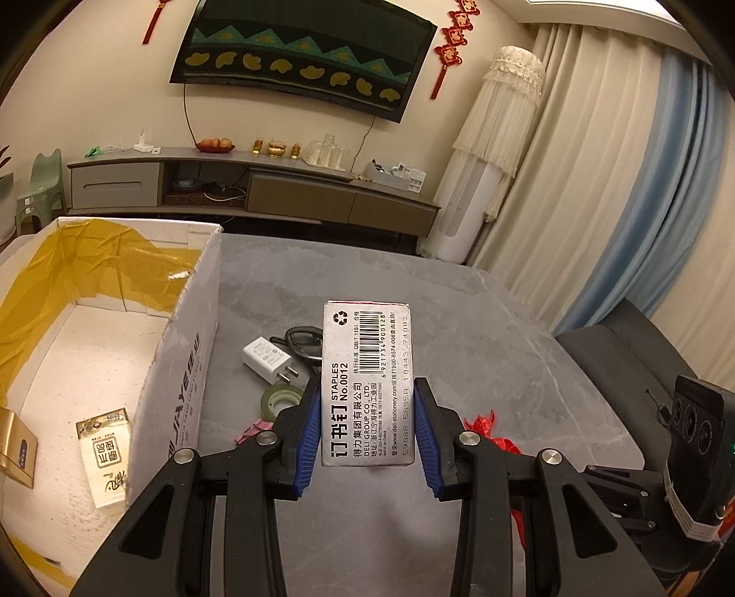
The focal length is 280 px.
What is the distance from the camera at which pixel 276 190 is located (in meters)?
1.280

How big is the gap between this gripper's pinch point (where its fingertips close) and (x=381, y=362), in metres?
0.025

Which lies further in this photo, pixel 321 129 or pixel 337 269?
pixel 321 129

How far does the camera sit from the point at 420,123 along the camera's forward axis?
63.53 inches

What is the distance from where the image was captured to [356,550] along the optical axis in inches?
6.06

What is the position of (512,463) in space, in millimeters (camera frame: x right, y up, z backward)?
(45, -47, -69)

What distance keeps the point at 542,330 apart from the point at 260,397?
2.052ft

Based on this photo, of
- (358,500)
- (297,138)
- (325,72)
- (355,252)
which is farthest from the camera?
(297,138)

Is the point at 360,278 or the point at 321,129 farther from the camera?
the point at 321,129

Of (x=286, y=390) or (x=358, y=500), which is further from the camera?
(x=286, y=390)

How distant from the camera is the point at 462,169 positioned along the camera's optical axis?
62.80 inches

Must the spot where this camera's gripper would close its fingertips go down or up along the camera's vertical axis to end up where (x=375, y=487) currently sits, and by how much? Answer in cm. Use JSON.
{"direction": "down", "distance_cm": 11.4}

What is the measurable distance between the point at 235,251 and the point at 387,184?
151.9 centimetres

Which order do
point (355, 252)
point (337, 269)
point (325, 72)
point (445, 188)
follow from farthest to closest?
point (445, 188), point (325, 72), point (355, 252), point (337, 269)

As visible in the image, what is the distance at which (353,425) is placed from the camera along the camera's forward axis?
0.338 feet

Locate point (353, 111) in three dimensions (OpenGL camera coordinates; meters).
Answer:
(-0.085, 1.240, -1.433)

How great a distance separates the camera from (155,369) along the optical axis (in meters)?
0.098

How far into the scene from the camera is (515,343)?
0.483 meters

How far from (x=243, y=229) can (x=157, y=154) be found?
67.9 cm

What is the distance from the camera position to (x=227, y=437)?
198 mm

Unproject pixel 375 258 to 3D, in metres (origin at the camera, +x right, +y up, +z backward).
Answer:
(0.016, 0.110, -0.581)

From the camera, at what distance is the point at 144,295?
0.244 metres

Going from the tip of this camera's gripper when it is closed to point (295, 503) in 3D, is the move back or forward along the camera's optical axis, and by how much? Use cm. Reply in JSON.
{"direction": "forward", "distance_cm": 4.3}

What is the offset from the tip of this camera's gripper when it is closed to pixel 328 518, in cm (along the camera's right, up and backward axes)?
(-2.9, -12.3, -4.1)

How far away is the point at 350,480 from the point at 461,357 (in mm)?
256

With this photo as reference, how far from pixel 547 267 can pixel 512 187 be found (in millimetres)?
593

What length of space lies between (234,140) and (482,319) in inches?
63.75
